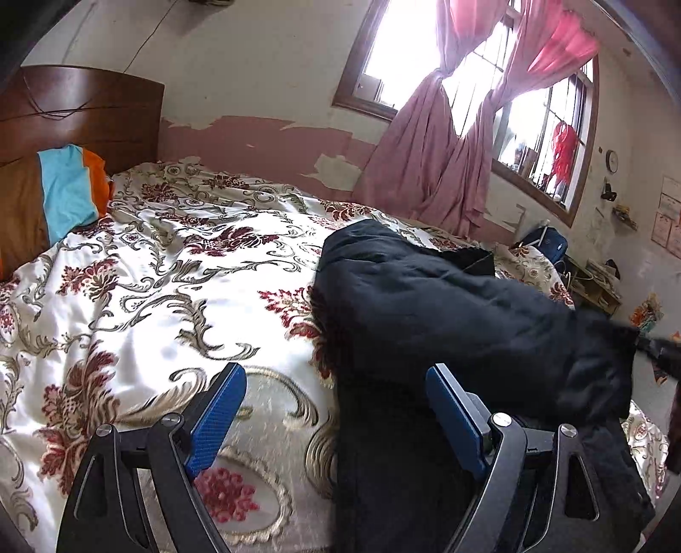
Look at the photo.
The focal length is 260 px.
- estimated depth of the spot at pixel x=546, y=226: 1.160 meters.
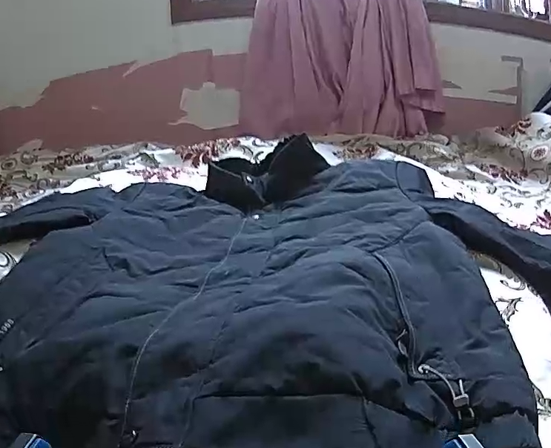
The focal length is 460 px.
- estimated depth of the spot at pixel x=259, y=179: 0.810 meters.
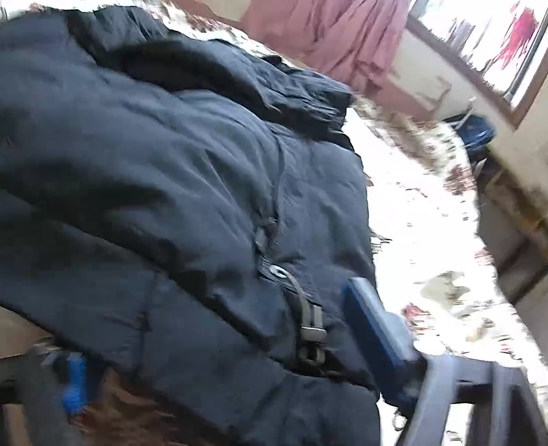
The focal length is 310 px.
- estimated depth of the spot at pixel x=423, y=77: 1.267 meters.
